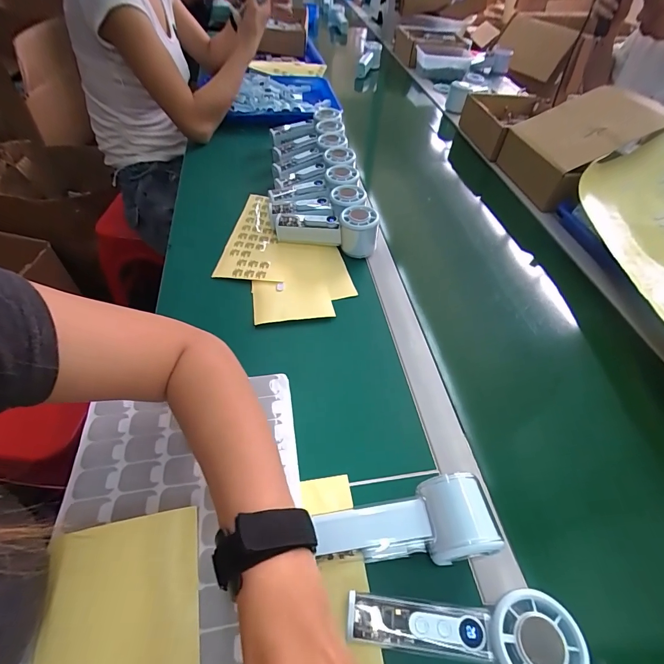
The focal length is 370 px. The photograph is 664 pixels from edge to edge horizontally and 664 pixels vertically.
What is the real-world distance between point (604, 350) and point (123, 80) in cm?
132.8

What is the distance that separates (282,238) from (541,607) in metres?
0.506

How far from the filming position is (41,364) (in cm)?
21.4

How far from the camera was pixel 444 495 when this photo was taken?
1.006ft

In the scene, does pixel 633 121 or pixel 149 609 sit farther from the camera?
pixel 633 121

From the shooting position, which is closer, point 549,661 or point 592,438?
point 549,661

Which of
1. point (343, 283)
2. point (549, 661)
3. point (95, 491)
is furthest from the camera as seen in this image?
point (343, 283)

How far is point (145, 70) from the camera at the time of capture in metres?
0.638

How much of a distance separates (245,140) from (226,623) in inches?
32.30

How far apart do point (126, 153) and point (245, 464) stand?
82.0cm

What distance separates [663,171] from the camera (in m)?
0.571

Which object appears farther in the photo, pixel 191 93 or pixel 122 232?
pixel 122 232

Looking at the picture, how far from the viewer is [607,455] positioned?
43.30 inches

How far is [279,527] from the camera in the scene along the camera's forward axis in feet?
0.724

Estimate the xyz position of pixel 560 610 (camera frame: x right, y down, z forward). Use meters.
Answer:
(0.156, 0.190, 0.250)

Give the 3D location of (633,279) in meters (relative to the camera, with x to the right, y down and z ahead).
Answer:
(0.415, -0.073, 0.503)

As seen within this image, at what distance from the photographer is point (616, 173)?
2.006 ft

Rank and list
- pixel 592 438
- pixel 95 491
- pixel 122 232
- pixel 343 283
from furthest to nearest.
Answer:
pixel 592 438
pixel 122 232
pixel 343 283
pixel 95 491

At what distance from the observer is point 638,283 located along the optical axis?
49.7 cm

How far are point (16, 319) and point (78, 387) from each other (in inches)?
2.51

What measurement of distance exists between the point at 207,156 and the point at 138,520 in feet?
2.247

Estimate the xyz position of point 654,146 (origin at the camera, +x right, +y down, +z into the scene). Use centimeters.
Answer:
(53.0, -30.5, 60.2)

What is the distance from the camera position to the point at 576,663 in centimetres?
23.2
